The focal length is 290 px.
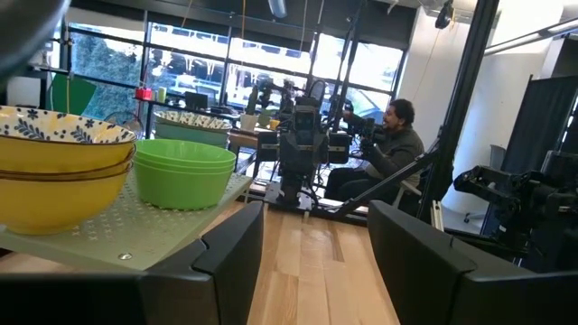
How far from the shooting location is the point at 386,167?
2196 millimetres

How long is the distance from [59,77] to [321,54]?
143.50 inches

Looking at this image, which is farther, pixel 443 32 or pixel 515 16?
pixel 443 32

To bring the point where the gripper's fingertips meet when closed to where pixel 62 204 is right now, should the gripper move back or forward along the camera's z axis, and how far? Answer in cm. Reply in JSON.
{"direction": "forward", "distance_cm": 9.8}

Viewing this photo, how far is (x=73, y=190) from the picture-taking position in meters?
0.206

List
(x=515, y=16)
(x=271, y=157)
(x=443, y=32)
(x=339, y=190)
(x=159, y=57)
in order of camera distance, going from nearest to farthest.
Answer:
(x=271, y=157) → (x=339, y=190) → (x=515, y=16) → (x=443, y=32) → (x=159, y=57)

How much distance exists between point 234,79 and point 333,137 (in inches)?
146.30

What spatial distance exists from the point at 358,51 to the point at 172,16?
2566 mm

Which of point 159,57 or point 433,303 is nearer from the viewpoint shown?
point 433,303

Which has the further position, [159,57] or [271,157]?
[159,57]

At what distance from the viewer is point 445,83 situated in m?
3.777

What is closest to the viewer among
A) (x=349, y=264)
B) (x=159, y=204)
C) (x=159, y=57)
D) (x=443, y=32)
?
(x=159, y=204)

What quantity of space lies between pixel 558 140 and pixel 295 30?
3.046 meters

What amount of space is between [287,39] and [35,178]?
13.370ft

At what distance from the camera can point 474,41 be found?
659mm

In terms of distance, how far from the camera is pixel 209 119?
46.4cm

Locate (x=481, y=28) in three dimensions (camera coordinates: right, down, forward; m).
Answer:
(0.428, -0.308, 0.649)

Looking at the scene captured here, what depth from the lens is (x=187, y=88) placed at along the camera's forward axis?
13.561 ft

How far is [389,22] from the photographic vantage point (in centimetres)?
381.3

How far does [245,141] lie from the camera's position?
6.684 feet

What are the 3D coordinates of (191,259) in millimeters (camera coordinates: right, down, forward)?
(-22, 21, 64)

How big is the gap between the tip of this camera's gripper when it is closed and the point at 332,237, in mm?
582

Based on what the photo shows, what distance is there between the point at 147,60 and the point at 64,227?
14.891 ft

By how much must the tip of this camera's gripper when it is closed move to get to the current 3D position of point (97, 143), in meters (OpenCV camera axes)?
(-0.148, -0.034, 0.097)

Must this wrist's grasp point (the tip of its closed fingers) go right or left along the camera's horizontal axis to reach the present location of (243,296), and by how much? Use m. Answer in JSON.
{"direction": "left", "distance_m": 0.023}

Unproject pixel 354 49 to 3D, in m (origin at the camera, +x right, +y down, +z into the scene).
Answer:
(0.823, -1.510, 3.781)

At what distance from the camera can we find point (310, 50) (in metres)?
3.894
